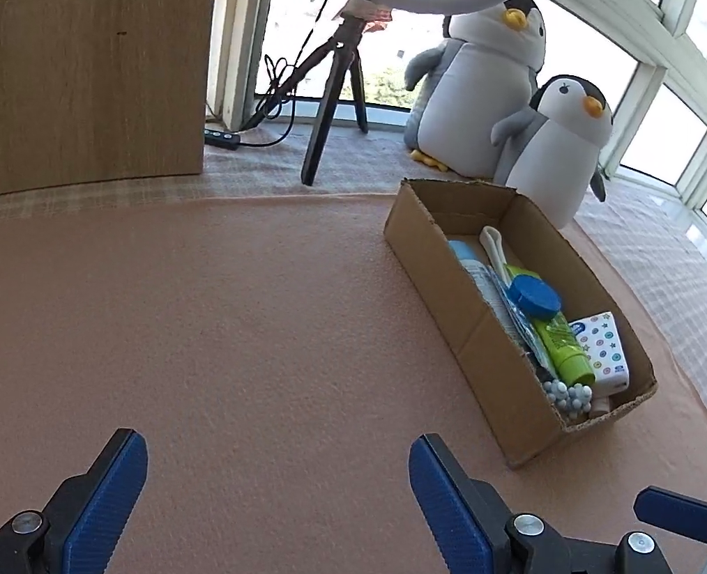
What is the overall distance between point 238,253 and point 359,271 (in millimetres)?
104

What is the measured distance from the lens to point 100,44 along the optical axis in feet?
0.952

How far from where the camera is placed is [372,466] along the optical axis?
0.249 metres

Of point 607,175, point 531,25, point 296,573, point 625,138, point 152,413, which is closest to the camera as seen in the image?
point 296,573

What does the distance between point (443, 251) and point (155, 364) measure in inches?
8.88

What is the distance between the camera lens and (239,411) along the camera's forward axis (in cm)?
24.8

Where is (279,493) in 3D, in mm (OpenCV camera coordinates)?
(-39, 116, 220)

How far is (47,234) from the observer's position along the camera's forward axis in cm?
29.9

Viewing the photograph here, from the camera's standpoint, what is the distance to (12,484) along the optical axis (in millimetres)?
164

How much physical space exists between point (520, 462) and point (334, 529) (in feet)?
0.455

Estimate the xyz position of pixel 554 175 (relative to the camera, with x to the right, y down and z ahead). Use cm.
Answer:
(24.5, -13.5, 46.5)

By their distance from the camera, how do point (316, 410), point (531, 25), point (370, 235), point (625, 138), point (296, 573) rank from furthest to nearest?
point (625, 138) > point (531, 25) > point (370, 235) > point (316, 410) > point (296, 573)

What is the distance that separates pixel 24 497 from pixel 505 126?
1.887 ft

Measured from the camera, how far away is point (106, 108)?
328 millimetres

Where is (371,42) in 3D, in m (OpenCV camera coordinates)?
(0.039, -0.351, 0.547)

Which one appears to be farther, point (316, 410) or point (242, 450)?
point (316, 410)

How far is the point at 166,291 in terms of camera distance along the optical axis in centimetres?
29.5

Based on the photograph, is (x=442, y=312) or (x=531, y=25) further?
(x=531, y=25)

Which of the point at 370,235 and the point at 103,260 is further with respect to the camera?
the point at 370,235

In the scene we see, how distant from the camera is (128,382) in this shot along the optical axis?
0.776 ft

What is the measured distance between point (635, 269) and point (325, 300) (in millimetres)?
560

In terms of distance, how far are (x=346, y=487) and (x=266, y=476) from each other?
48 mm

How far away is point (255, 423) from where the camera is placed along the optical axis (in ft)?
0.805
